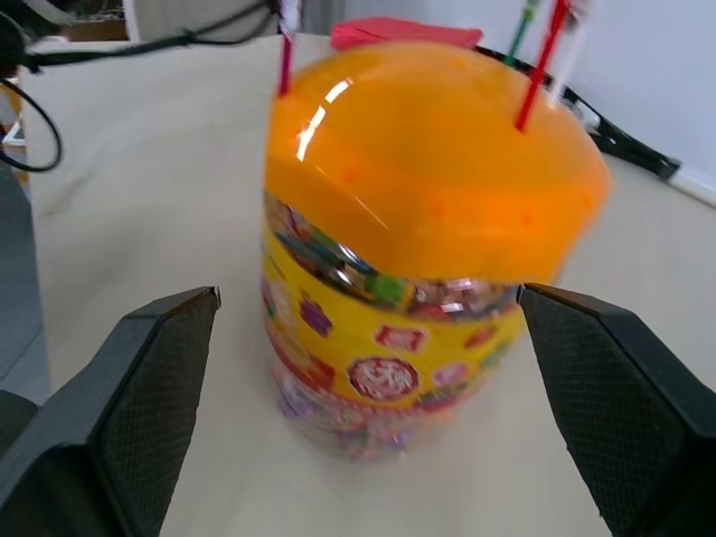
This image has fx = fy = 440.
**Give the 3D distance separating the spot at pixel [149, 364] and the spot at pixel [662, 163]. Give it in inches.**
28.5in

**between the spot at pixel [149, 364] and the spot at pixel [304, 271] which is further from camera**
The spot at pixel [304, 271]

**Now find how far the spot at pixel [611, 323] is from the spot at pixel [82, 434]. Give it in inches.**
3.1in

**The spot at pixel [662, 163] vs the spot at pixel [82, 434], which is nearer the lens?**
The spot at pixel [82, 434]

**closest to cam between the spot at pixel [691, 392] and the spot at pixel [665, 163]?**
The spot at pixel [691, 392]

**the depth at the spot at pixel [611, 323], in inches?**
2.9in

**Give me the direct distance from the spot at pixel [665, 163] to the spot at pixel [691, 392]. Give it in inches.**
26.9in

